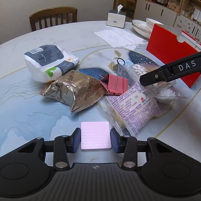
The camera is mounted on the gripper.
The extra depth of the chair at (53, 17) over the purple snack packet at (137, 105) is 684 millimetres.
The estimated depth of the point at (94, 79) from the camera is 199 millimetres.
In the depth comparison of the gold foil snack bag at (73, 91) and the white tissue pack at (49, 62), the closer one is the gold foil snack bag.
